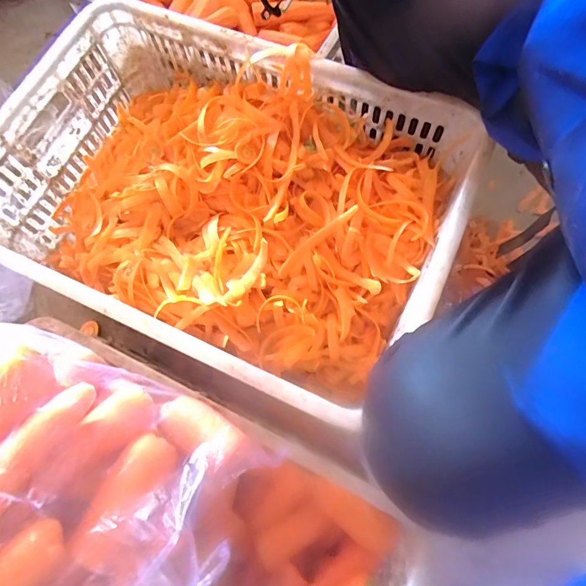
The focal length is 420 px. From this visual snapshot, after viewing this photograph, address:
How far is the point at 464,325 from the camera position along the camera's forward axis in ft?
1.048

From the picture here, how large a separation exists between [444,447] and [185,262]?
0.438 metres

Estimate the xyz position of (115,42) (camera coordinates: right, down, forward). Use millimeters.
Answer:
(-290, -411, 664)

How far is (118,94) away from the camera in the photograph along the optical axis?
723mm

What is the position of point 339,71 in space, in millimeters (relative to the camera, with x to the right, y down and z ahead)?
(60, -291, 535)

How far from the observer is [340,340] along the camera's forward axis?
60.7 centimetres

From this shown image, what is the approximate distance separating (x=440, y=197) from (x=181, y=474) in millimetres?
481

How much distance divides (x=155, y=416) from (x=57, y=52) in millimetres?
530

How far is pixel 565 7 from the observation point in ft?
0.823

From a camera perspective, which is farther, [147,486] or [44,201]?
[44,201]

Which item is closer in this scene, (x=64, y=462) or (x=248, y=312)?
(x=64, y=462)

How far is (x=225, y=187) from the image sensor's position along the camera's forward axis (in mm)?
608

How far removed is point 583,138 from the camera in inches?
10.00

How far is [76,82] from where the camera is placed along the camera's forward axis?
63.6cm

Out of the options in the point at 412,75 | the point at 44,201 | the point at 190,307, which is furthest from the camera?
the point at 44,201

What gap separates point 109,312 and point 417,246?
1.286 feet

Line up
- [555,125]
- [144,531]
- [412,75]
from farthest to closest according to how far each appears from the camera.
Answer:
1. [412,75]
2. [144,531]
3. [555,125]

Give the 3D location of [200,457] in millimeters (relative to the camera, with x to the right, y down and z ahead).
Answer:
(-86, 153, 407)

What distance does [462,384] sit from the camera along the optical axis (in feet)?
0.944

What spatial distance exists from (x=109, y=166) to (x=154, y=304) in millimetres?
277

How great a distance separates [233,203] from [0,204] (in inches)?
13.30

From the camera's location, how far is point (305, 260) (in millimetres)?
589

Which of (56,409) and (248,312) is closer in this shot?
(56,409)
